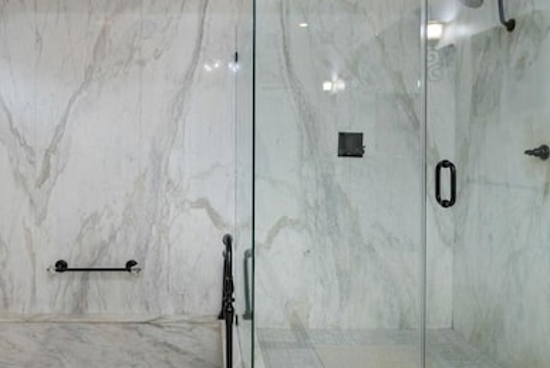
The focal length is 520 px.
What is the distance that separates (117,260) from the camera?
9.31 feet

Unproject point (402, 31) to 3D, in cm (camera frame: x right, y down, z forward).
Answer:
(46, -56, 193)

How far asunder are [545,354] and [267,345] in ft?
3.57

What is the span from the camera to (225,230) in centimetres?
292

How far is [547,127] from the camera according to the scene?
2126 millimetres

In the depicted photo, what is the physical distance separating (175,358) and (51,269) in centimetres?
85

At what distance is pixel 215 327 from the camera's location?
2808 millimetres

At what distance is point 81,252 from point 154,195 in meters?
0.52

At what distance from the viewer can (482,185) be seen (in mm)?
2133

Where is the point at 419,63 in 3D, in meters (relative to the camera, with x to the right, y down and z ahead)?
(0.53, -0.45, 1.95)

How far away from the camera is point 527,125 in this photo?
218cm

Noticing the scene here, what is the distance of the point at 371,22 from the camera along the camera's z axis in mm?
1897

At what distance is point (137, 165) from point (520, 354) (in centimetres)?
200

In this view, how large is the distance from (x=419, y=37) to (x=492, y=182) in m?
0.66

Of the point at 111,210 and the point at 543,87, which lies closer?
the point at 543,87

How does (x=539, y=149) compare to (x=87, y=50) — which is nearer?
(x=539, y=149)

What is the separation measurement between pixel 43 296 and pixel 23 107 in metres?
1.07

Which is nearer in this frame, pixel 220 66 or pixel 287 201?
pixel 287 201

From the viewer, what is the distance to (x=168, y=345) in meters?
2.78

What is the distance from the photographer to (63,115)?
2757 millimetres

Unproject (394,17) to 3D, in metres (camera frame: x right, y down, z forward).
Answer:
(0.43, -0.61, 1.92)
